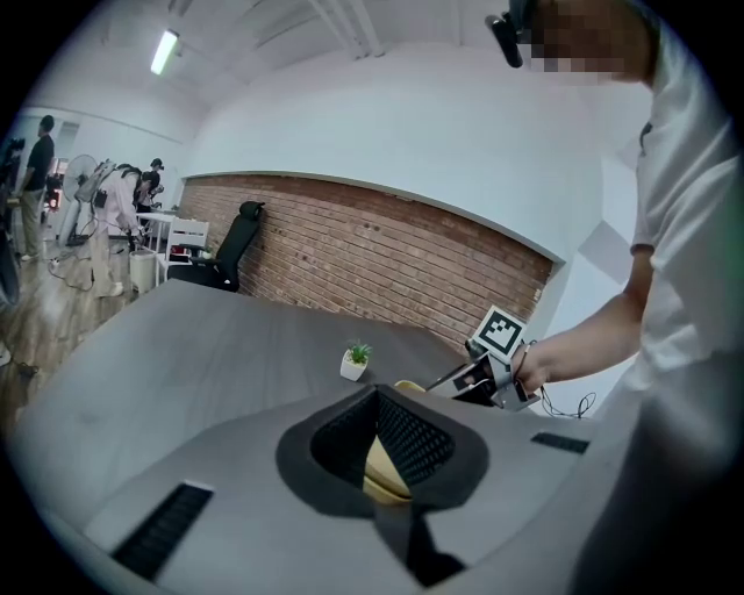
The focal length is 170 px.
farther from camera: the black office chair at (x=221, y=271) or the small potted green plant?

It would be the black office chair.

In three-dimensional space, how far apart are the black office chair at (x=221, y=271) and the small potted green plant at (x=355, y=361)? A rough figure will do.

That's roughly 1.59 meters.

